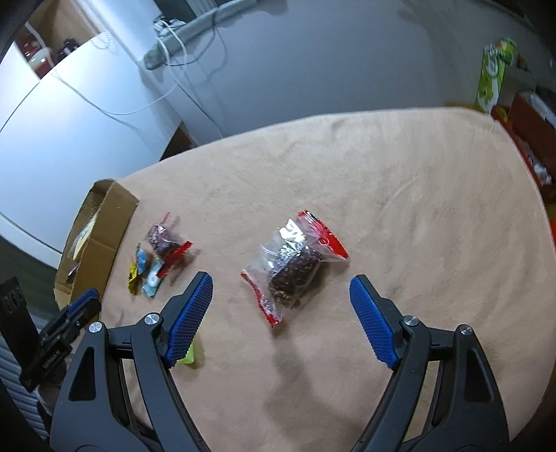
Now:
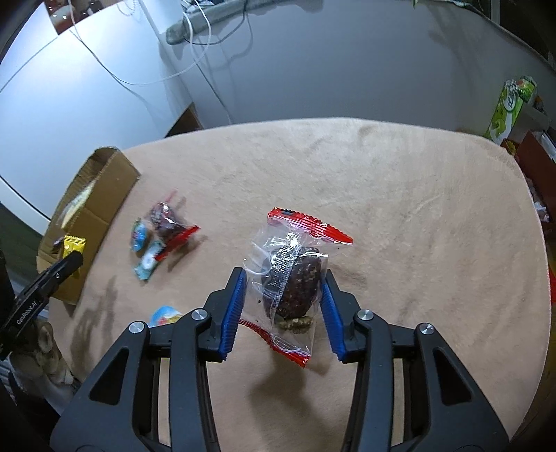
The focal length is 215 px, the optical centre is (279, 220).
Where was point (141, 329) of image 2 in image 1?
on the gripper
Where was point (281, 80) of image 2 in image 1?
[262, 87]
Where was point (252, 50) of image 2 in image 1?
[229, 62]
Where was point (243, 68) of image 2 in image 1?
[224, 81]
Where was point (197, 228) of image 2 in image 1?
[190, 243]
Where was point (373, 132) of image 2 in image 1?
[345, 125]
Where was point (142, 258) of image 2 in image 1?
[147, 277]
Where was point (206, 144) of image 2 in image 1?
[193, 163]
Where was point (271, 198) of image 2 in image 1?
[253, 206]
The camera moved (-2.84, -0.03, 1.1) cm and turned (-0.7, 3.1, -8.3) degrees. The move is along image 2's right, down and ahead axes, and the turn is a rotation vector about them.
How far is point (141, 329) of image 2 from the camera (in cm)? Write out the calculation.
In image 1: it moves with the camera, so can't triangulate
Depth by eye: about 6.1 cm
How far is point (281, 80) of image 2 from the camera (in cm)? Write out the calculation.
In image 1: (262, 87)
Lens distortion: too large to triangulate
Depth by eye: about 56.0 cm
